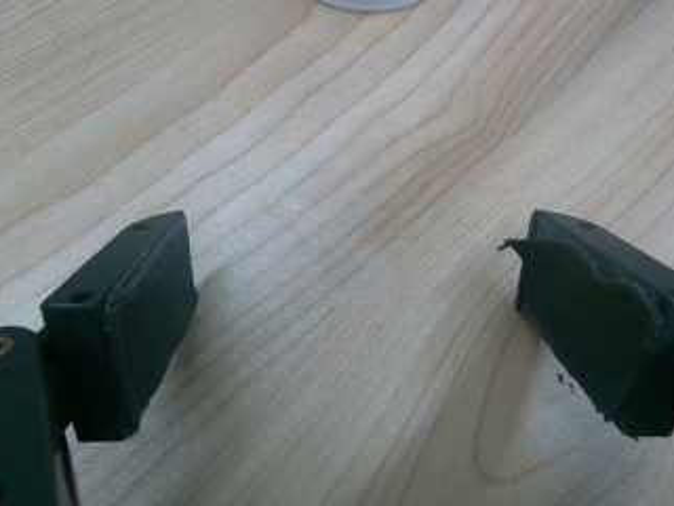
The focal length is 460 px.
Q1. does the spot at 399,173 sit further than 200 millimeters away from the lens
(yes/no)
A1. no

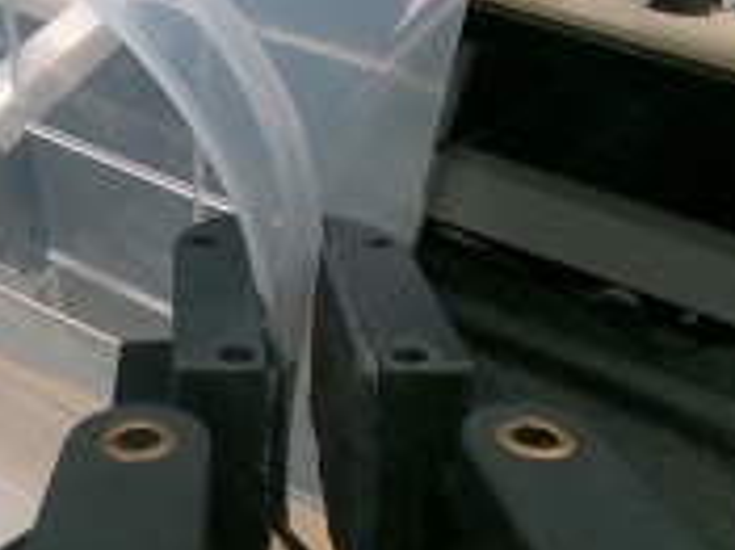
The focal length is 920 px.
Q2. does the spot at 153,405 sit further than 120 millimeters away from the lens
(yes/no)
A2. no

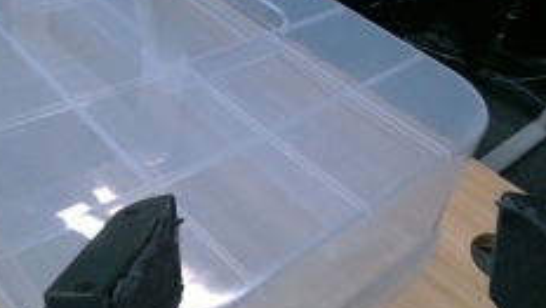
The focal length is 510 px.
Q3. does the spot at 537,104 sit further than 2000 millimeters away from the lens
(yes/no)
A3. no

